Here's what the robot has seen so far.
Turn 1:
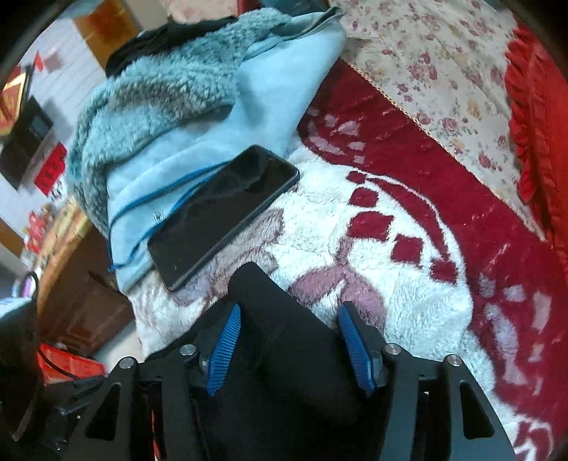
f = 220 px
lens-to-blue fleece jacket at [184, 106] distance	7in.
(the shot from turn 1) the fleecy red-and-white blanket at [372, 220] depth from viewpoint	6in.
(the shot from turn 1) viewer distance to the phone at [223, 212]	7in.
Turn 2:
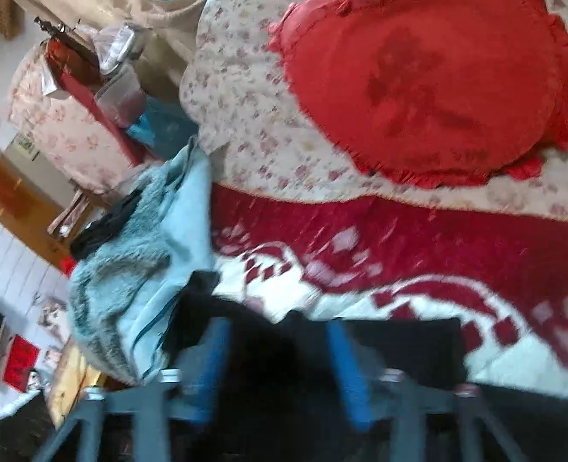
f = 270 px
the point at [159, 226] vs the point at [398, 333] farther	The point at [159, 226].
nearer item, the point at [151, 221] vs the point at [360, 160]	The point at [360, 160].
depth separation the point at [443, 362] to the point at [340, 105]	7in.
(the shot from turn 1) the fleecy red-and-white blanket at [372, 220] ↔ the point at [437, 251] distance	2in.
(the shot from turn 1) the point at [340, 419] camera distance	3in.
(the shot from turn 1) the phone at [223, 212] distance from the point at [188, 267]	2in.
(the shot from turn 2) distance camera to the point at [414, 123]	10in.
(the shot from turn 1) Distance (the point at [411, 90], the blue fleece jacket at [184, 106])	13in.
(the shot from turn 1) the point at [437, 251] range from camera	5in.
